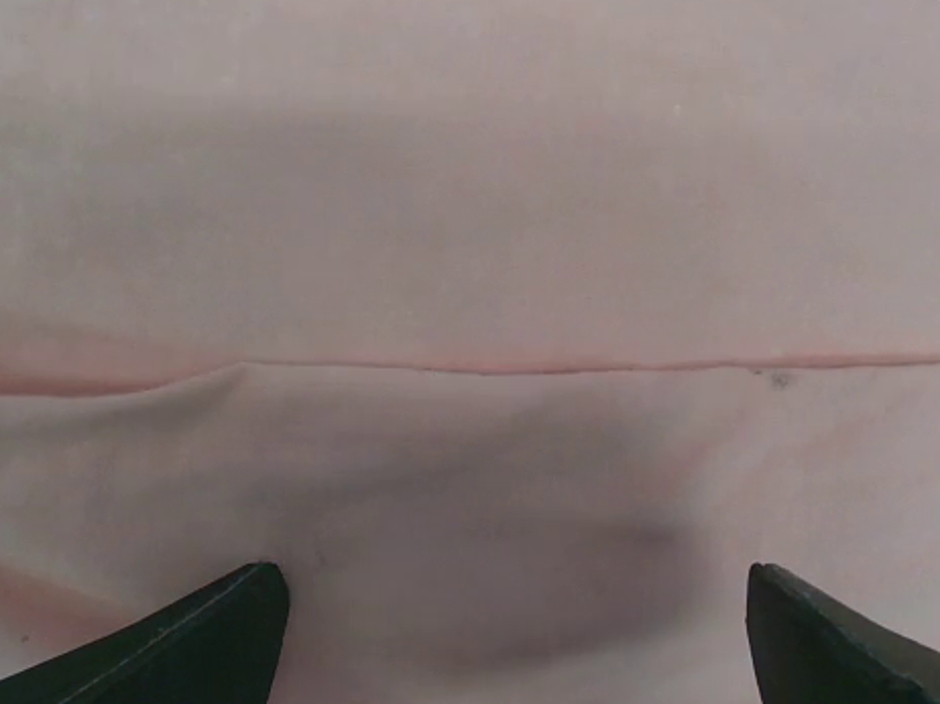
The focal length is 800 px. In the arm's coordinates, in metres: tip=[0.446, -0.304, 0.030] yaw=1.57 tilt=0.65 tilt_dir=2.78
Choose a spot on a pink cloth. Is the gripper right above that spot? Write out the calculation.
Pink cloth: at (544, 259)
Where the gripper would land: (496, 551)
Gap right in the picture ≈ 0.009 m
Gap up in the picture ≈ 0.058 m
Picture right, in the arm's axes = (cos(yaw), sin(yaw)) = (cos(1.57), sin(1.57)) = (0.001, 1.000)
Picture up, in the arm's axes = (-sin(yaw), cos(yaw)) = (-1.000, 0.001)
Move = gap right × picture right + gap up × picture up = 0.009 × (0.001, 1.000) + 0.058 × (-1.000, 0.001) = (-0.058, 0.009) m
Target = tip + move = (0.446, -0.304) + (-0.058, 0.009) = (0.388, -0.295) m
Distance to move = √((-0.058)² + 0.009²) = 0.059 m
Lined up (within 0.02 m)? 0.059 ≥ 0.02, so no
